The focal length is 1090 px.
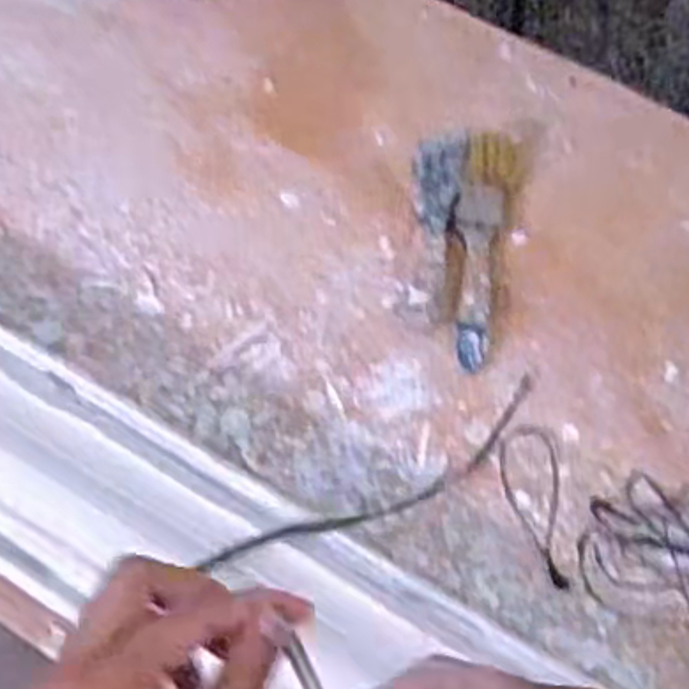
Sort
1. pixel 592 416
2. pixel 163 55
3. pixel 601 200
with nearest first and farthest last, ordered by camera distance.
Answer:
1. pixel 592 416
2. pixel 601 200
3. pixel 163 55

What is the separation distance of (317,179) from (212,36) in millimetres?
170

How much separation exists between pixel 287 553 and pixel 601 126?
446 millimetres

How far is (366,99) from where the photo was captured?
35.16 inches

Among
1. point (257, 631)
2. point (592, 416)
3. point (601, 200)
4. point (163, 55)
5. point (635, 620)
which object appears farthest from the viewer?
point (163, 55)

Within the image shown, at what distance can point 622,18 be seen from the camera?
4.801 feet

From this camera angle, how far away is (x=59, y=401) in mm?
731

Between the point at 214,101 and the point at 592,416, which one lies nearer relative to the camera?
the point at 592,416

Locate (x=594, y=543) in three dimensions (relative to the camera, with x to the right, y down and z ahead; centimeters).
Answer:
(16.7, 13.3, 71.1)

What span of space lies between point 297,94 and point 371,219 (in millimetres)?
135

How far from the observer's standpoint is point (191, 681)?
368 mm

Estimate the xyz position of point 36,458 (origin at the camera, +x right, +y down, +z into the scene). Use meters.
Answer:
(-0.200, 0.075, 0.718)

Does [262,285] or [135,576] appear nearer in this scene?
[135,576]

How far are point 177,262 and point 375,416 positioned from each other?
19.8cm

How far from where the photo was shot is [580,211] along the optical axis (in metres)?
0.840

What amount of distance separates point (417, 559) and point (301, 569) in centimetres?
9.4

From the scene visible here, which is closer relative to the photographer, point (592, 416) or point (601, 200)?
point (592, 416)

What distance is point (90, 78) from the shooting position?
0.926 metres

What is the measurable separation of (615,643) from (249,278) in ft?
1.230

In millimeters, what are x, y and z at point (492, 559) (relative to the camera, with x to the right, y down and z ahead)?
(98, 143, 711)

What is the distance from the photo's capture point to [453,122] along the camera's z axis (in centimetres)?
86.9

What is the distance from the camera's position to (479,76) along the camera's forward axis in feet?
2.935

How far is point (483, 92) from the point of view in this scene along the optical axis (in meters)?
0.883
